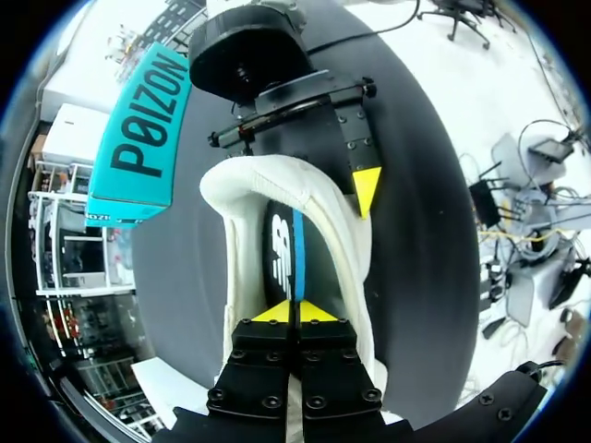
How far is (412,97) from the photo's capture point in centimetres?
14.0

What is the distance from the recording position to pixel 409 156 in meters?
0.144

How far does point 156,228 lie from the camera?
325 mm

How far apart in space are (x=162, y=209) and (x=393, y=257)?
0.372 m

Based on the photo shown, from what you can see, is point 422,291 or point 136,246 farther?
point 136,246

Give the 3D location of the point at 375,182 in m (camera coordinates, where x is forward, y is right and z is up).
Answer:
(0.123, 0.054, 0.030)

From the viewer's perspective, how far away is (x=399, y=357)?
0.445ft

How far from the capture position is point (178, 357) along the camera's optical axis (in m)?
0.296

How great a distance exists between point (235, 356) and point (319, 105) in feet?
0.520

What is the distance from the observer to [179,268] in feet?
0.909

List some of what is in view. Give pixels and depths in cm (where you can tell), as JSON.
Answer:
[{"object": "dark insole", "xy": [281, 264]}, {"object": "shoebox", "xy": [144, 129], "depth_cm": 23.8}]

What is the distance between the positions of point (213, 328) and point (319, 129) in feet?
0.955

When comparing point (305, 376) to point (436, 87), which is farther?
point (436, 87)

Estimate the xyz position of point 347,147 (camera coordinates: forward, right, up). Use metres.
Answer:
(0.123, 0.035, 0.054)

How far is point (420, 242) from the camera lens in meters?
0.139

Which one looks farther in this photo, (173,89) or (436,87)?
(173,89)

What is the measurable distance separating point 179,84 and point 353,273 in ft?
1.636

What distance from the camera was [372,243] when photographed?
0.514 feet
